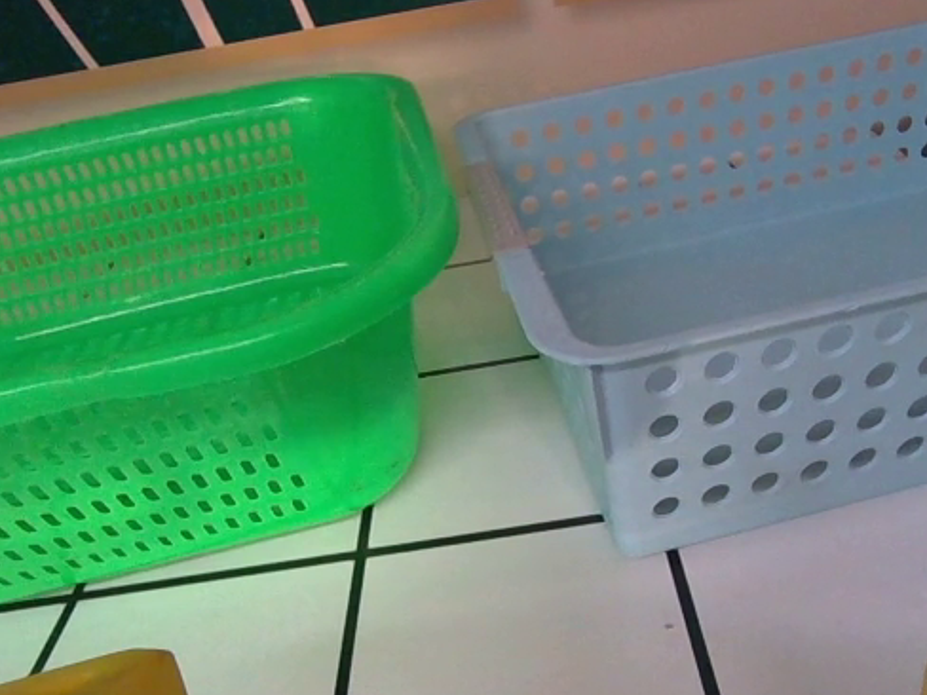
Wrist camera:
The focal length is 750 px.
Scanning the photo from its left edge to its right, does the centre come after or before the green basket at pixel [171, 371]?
after
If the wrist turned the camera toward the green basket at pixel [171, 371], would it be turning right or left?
left
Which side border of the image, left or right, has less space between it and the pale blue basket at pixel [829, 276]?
right
